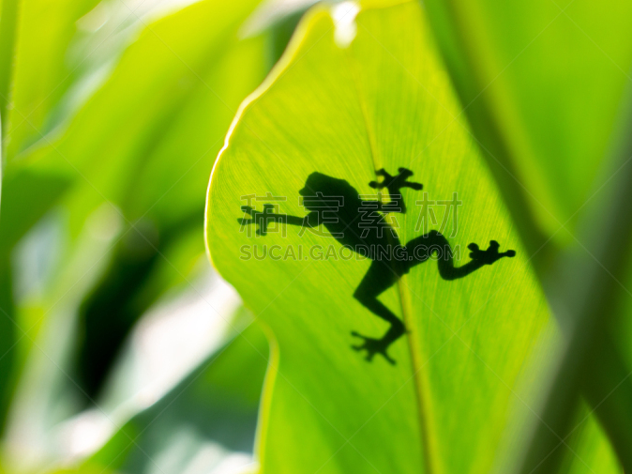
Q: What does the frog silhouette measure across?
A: roughly 5.7 cm
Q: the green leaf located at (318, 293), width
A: roughly 8.6 cm
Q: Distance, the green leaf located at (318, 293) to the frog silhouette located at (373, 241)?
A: roughly 2.4 cm
